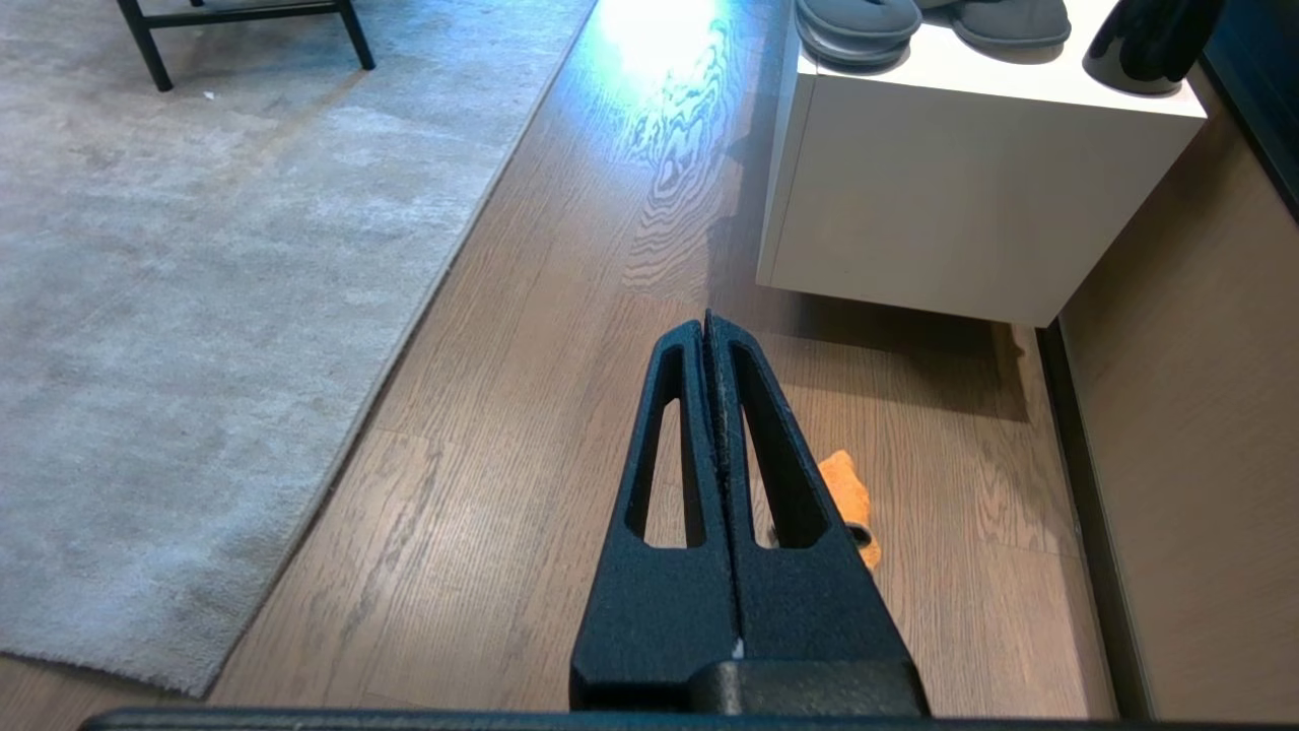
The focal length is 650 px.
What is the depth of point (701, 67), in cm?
145.2
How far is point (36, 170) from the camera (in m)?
1.157
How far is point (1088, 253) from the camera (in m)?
0.749
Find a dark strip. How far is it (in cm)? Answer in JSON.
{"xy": [1098, 549], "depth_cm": 73.1}
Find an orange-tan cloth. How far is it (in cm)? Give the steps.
Position in the image: (845, 475)
Edges: (831, 455), (880, 558)
Apparent span = √((880 − 831)² + (558 − 455)²) = 114 px
Actual span ≈ 13.4 cm
Distance = focal length × actual span / apparent span = 650 × 13.4 / 114 = 76.4 cm
